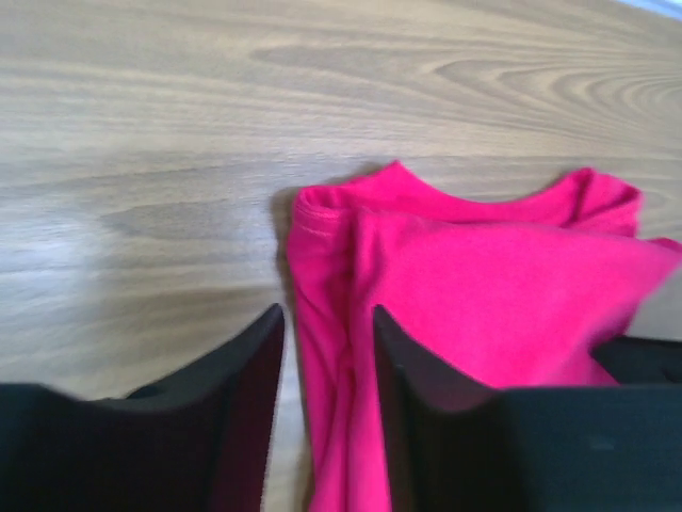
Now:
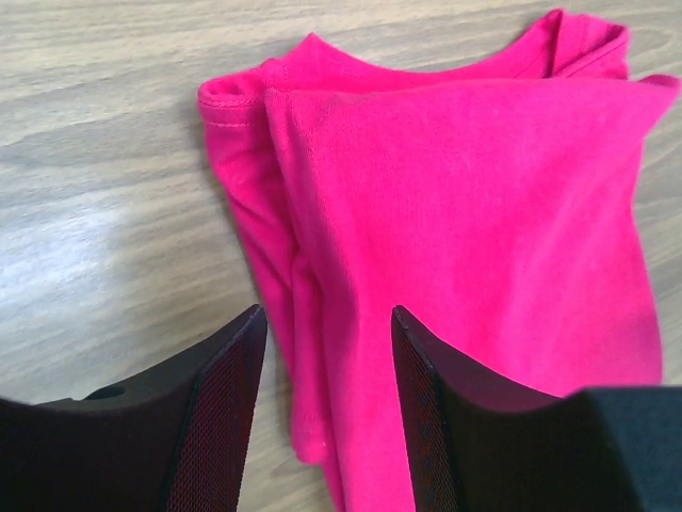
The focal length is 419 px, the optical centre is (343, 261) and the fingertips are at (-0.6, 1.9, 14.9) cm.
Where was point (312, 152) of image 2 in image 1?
[387, 267]
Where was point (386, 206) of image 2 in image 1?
[437, 322]
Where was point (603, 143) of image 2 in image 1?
[618, 291]
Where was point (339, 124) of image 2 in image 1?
[416, 247]
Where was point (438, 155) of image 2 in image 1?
[487, 283]
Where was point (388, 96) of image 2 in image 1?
[459, 229]
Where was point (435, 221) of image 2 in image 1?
[474, 340]
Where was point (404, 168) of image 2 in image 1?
[459, 291]
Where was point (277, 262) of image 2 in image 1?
[329, 357]
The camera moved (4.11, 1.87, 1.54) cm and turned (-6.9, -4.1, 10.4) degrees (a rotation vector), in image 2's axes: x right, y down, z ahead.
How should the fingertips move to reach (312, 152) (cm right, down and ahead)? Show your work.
Same point in image 1: (387, 267)
Lens distortion: small
Corrected for the turn = (387, 267) rotated by (6.9, 4.1, -10.4) degrees = (414, 205)
Parallax in x = 414 - 312 = 102 px
Pixels from centre = 414 - 343 = 71 px
Depth = (focal length * move right - pixels from centre * move ahead) / parallax = (419 * 4.11 - 71 * 1.54) / 102 = (1722.09 - 109.34) / 102 = 1612.75 / 102 = 15.8 cm
Right of the camera = (x - centre x) * depth / focal length = (312 - 343) * 15.8 / 419 = -1.2 cm
Down from the camera = (y - centre y) * depth / focal length = (152 - 261) * 15.8 / 419 = -4.1 cm
Offset = (right, down, depth) - fingertips = (-1.2, -4.1, 15.8) - (-0.6, 1.9, 14.9) = (-0.6, -6.0, 0.9) cm
Between the fingers? no
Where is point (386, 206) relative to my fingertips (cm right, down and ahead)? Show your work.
Same point in image 1: (437, 322)
Lens distortion: small
Corrected for the turn = (437, 322) rotated by (6.9, 4.1, -10.4) degrees = (473, 251)
Parallax in x = 473 - 386 = 87 px
Pixels from centre = 473 - 343 = 130 px
Depth = (focal length * move right - pixels from centre * move ahead) / parallax = (419 * 4.11 - 130 * 1.54) / 87 = (1722.09 - 200.2) / 87 = 1521.89 / 87 = 17.5 cm
Right of the camera = (x - centre x) * depth / focal length = (386 - 343) * 17.5 / 419 = 1.8 cm
Down from the camera = (y - centre y) * depth / focal length = (206 - 261) * 17.5 / 419 = -2.3 cm
Offset = (right, down, depth) - fingertips = (1.8, -2.3, 17.5) - (-0.6, 1.9, 14.9) = (2.4, -4.2, 2.6) cm
Between the fingers? no
